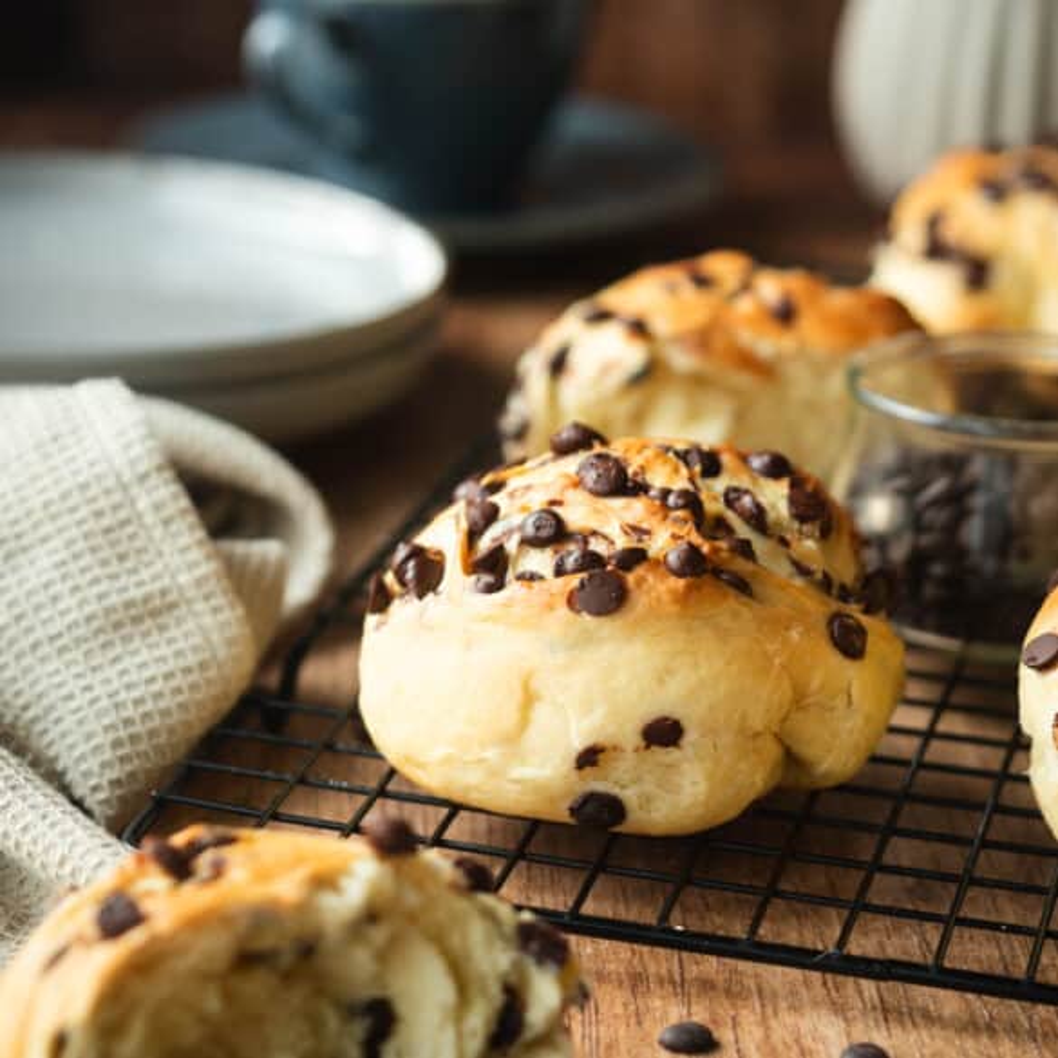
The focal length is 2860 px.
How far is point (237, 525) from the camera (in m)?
0.605
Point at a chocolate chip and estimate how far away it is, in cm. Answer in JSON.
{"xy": [688, 1039], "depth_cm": 44.6}
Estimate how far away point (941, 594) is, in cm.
56.1
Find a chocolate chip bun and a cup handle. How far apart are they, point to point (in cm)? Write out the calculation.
Chocolate chip bun: pixel (632, 637), depth ≈ 47.8 cm
Cup handle: pixel (295, 91), depth ≈ 80.2 cm
Difference across the image ≈ 16.3 cm
Depth difference = 80.2 - 47.8 = 32.4 cm
Straight-line distance = √(difference across the image² + depth difference²) = √(16.3² + 32.4²) = 36.3 cm
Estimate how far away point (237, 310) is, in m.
0.762
